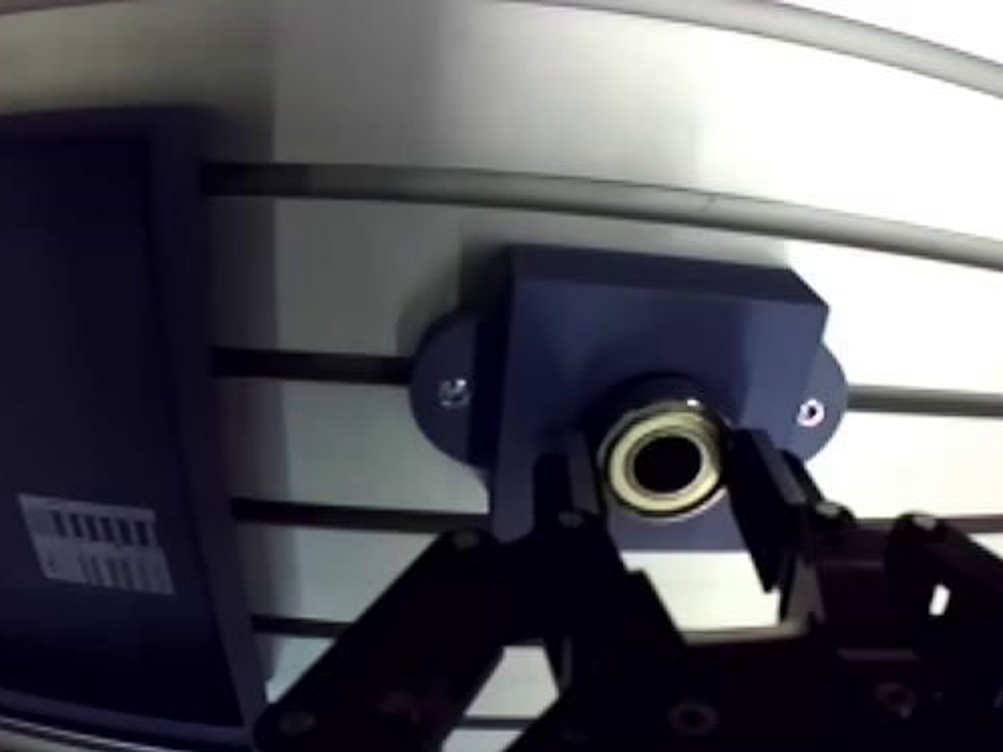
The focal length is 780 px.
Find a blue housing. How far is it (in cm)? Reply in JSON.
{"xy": [658, 330], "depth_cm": 17.3}
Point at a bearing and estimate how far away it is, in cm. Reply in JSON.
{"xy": [672, 459], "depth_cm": 17.8}
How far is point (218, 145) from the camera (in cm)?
16.7
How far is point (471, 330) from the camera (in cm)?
18.5
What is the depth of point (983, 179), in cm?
18.2
